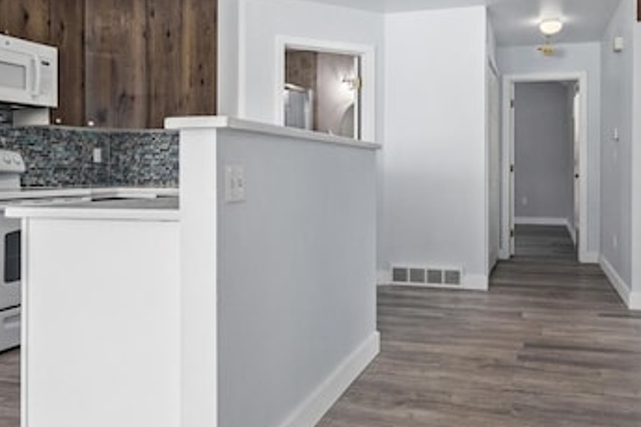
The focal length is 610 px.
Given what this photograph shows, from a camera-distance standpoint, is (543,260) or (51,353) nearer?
(51,353)

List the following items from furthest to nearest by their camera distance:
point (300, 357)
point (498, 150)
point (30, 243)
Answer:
point (498, 150) > point (300, 357) > point (30, 243)

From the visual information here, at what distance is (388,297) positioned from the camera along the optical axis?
4847 mm

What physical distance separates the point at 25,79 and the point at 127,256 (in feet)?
8.31

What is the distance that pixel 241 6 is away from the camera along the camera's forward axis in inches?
189

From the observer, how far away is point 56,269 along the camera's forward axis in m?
2.02

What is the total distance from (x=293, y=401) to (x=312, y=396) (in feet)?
0.53

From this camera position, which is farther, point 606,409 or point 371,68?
point 371,68

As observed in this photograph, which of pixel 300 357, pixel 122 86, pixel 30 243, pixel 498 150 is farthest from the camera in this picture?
pixel 498 150

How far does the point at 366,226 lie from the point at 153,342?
1500mm

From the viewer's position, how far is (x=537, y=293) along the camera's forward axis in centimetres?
488

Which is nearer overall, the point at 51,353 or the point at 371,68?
the point at 51,353

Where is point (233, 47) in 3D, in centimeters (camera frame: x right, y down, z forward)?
(-67, -131, 477)

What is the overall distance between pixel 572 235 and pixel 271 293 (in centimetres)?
715

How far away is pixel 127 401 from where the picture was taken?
198 centimetres

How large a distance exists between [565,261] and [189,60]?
4314 millimetres

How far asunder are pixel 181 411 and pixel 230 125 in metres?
0.83

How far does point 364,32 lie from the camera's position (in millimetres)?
5178

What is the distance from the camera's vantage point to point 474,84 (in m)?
5.00

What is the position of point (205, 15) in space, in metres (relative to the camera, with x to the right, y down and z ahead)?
(-0.86, -1.50, 4.58)

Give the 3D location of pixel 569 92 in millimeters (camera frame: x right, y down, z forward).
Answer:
(3786, -1837, 8896)

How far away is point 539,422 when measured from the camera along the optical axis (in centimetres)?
250

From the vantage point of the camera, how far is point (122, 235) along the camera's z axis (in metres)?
1.92
